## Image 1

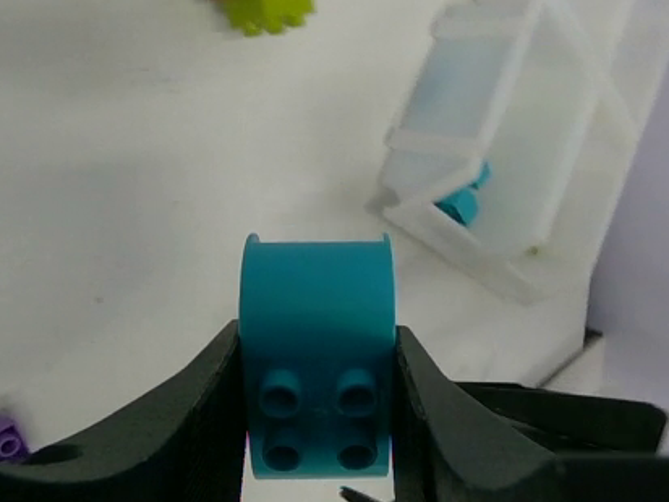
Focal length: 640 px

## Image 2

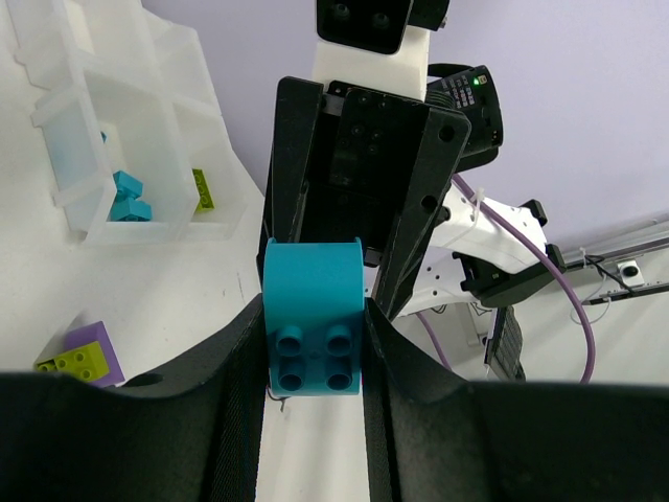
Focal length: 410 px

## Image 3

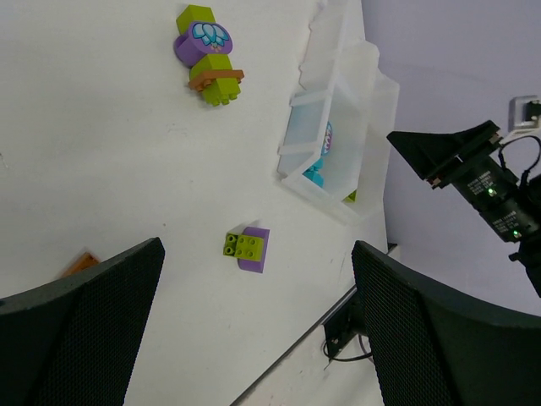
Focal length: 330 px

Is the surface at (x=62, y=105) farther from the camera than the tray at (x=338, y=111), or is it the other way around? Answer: The tray at (x=338, y=111) sits farther back.
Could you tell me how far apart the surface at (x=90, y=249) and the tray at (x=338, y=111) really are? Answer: Estimated: 0.454 meters.
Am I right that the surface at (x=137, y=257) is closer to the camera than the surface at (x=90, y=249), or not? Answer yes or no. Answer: Yes.
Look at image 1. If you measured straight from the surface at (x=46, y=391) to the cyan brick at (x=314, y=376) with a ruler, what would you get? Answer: Best guess: 0.241 meters.
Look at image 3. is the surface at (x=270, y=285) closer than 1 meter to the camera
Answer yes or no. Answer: Yes.
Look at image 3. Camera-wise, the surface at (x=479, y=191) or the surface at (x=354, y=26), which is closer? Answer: Going with the surface at (x=479, y=191).
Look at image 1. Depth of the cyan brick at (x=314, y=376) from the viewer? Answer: It's about 0.124 meters away.
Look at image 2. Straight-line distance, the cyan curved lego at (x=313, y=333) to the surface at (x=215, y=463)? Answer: roughly 0.055 meters
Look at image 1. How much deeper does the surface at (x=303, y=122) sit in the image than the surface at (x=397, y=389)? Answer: About 0.275 meters.
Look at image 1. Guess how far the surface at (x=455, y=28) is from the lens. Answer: 0.446 meters.
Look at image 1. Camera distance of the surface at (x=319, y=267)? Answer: Roughly 0.127 meters.
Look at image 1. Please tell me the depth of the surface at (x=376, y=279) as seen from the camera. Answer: I'd estimate 0.126 meters.
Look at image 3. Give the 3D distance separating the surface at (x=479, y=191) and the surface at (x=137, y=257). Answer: They're about 0.417 meters apart.
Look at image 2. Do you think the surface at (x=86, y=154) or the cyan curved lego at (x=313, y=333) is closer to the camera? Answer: Closer: the cyan curved lego at (x=313, y=333)
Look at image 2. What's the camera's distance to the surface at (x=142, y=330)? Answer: Roughly 0.464 meters.
